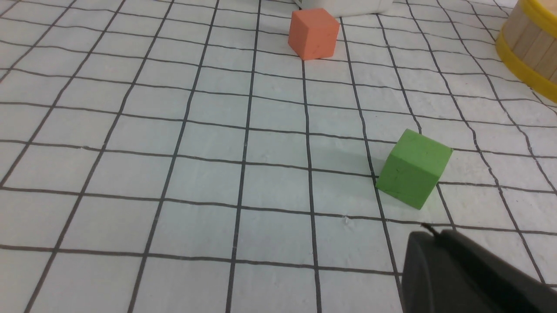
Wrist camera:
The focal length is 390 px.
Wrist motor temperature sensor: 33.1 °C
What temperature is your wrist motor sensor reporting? 33.1 °C
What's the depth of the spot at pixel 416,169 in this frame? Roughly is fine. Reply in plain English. Roughly 10 inches from the viewpoint.
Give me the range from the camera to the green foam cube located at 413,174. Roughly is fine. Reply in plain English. Looks like 10 inches.
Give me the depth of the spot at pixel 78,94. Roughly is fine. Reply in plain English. 12 inches from the camera.
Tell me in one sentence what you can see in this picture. A green block and a reddish-orange block sit on a white surface with a dark grid, with a white object at the top edge, a rounded yellow object in the top right corner, and part of my dark gripper at the lower right.
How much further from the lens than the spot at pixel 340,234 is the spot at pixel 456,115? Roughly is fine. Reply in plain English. Estimated 5 inches.
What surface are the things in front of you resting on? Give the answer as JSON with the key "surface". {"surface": "white surface with a grid of dark lines"}
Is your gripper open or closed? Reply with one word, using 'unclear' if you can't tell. Unclear
